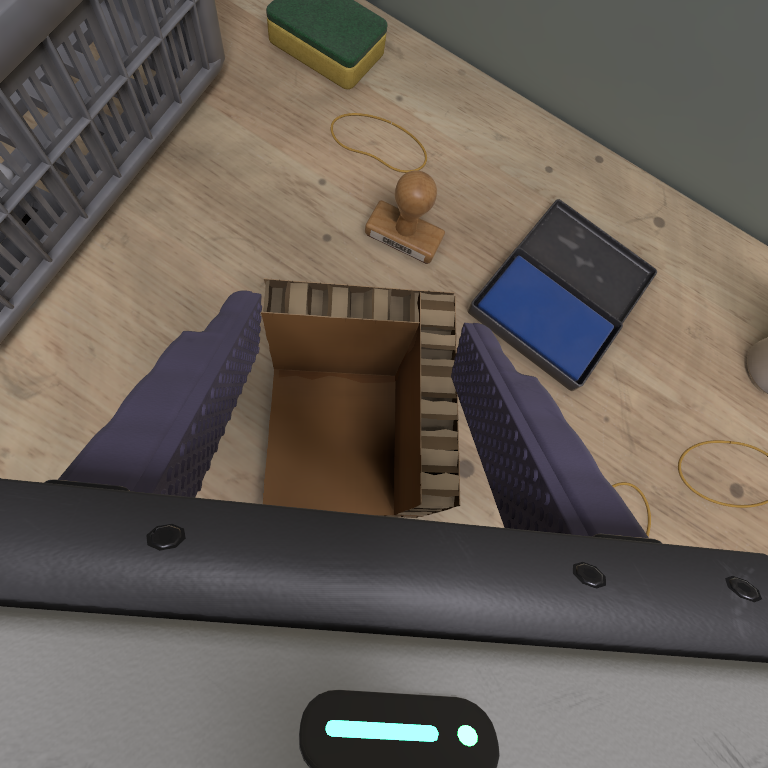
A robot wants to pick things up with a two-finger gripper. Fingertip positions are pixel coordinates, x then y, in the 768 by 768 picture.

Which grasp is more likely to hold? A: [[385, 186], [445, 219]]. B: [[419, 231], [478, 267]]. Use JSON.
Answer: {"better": "A", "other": "finger_hits_object"}

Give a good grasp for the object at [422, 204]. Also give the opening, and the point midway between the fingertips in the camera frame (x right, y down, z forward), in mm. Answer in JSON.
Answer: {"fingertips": [[370, 182], [456, 227]], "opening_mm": 75, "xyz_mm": [23, -138, 411]}

